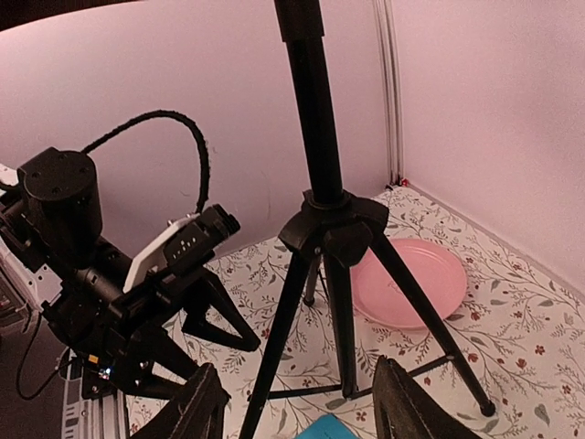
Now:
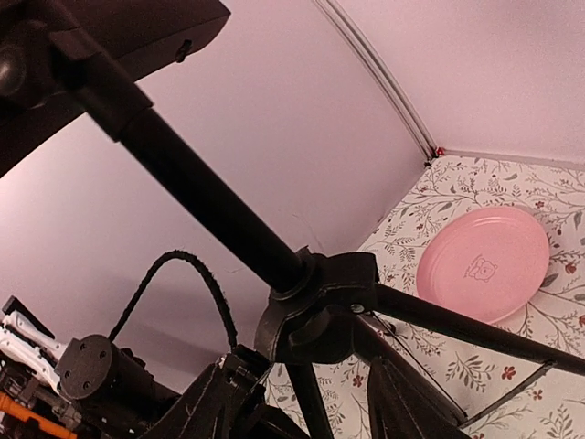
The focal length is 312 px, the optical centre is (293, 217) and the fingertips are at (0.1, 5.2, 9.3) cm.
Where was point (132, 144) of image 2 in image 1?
[301, 54]
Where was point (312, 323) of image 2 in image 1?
[346, 228]
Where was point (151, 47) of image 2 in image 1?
out of view
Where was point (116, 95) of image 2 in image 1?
[308, 16]
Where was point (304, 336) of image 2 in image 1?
[340, 234]
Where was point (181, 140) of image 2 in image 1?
[325, 70]
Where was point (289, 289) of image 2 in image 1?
[327, 203]
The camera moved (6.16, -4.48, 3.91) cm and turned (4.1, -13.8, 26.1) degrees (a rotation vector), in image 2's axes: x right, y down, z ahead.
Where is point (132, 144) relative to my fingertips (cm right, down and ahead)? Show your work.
Same point in image 1: (301, 54)
Lens distortion: large, but it mostly cancels out here
With the camera's turn undone = (301, 54) rotated by (-4.1, 13.8, -26.1) degrees = (307, 76)
Disparity in x = 307 − 132 = 175 px
Pixels from centre = 307 − 293 = 14 px
Depth = (focal length × move right − pixels from centre × move ahead) ÷ disparity = (312 × 6.16 − 14 × 3.91) ÷ 175 = (1921.92 − 54.74) ÷ 175 = 1867.18 ÷ 175 = 10.7 cm
Right of the camera ≈ -6.2 cm
Down from the camera ≈ -2.8 cm
Offset = (right, down, depth) − fingertips = (-6.2, -2.8, 10.7) − (0.1, 5.2, 9.3) = (-6.3, -8.0, 1.4) cm
Would closing now pinch that exact spot? no
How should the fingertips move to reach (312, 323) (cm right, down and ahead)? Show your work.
Same point in image 1: (346, 228)
Lens distortion: small
With the camera's turn undone = (346, 228) rotated by (-4.1, 13.8, -26.1) degrees = (430, 207)
Disparity in x = 430 − 312 = 118 px
Pixels from centre = 430 − 293 = 137 px
Depth = (focal length × move right − pixels from centre × move ahead) ÷ disparity = (312 × 6.16 − 137 × 3.91) ÷ 118 = (1921.92 − 535.67) ÷ 118 = 1386.25 ÷ 118 = 11.7 cm
Right of the camera = (x − centre x) × depth ÷ focal length = (312 − 293) × 11.7 ÷ 312 = 0.7 cm
Down from the camera = (y − centre y) × depth ÷ focal length = (323 − 217) × 11.7 ÷ 312 = 4.0 cm
Offset = (right, down, depth) − fingertips = (0.7, 4.0, 11.7) − (0.1, 5.2, 9.3) = (0.6, -1.2, 2.4) cm
Would closing now pinch that exact spot? no
